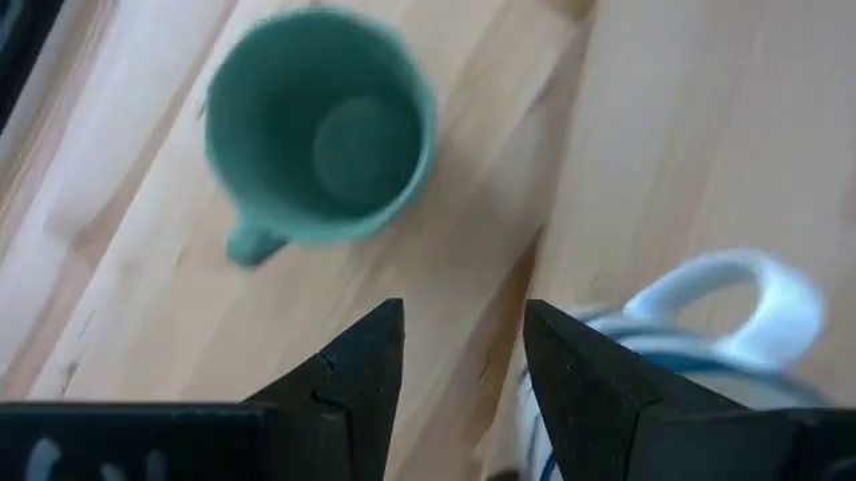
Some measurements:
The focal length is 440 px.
**If I flick the blue-and-white mug seen at x=738, y=362 sideways toward whichever left-or-right border of the image is farthest, does it go right or left?**
left

**Turn this picture through a full turn: is the white handle then on the left or right of it?**
right

**If the wrist camera were rolled a full turn about its viewing axis before the shot, which side of the teal-green mug seen at x=323, y=107 would the white handle appear on, right or left?**
right

**If someone pokes the right side of the teal-green mug seen at x=323, y=107 from the camera's perspective, does it slide farther or closer with respect to the blue-and-white mug seen at x=738, y=362?**
farther

